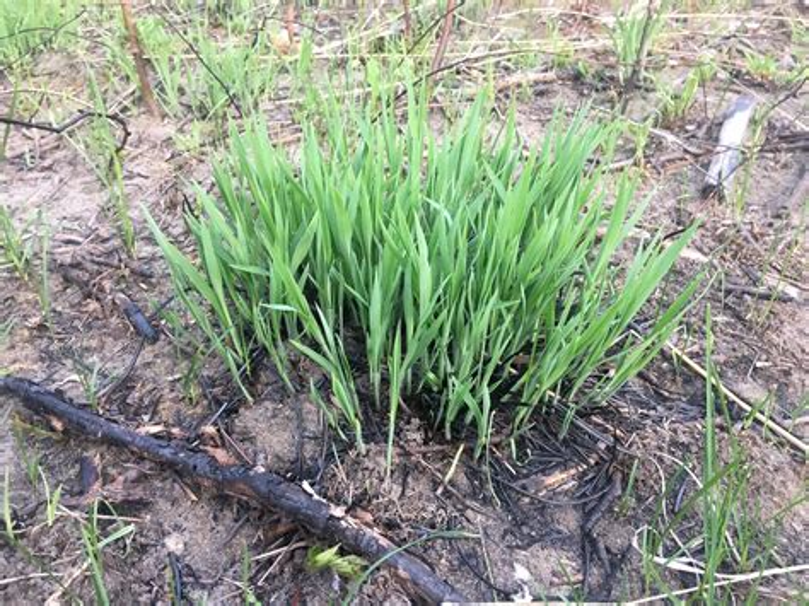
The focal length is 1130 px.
The clump of green grass at pixel (429, 265) lies at roughly 81.7 cm from the camera.
The green weed at pixel (335, 562) lies at roughly 78.0 cm from the camera.
The spot at pixel (164, 386) lies at roughly 92.8 cm from the camera.
